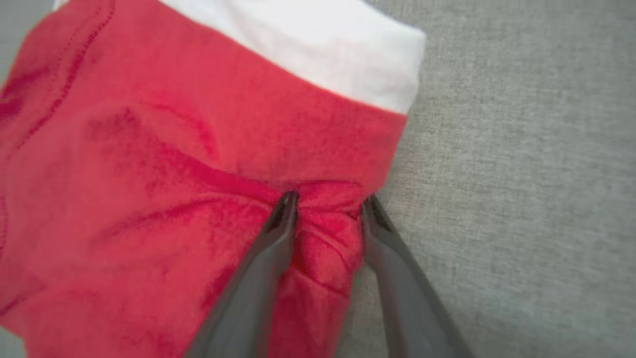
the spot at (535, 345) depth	2.9 inches
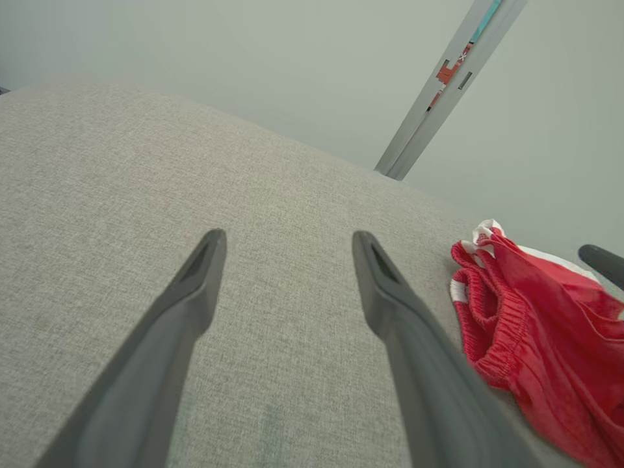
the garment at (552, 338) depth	8.9 inches
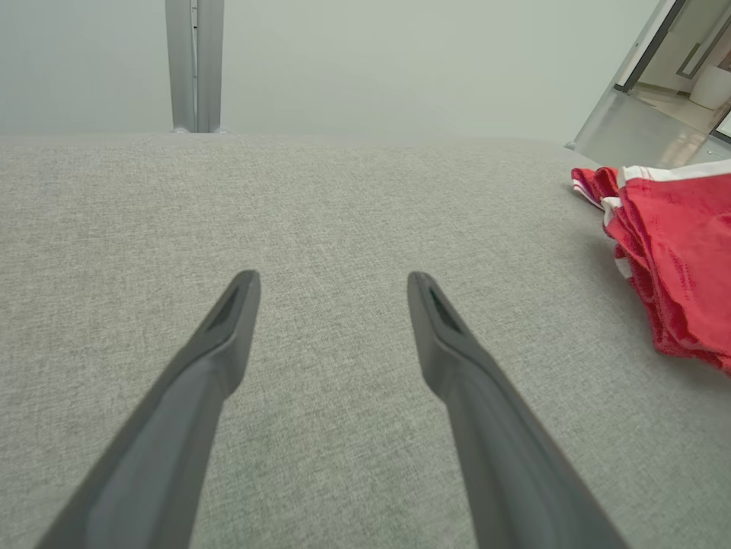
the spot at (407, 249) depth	9.6 inches
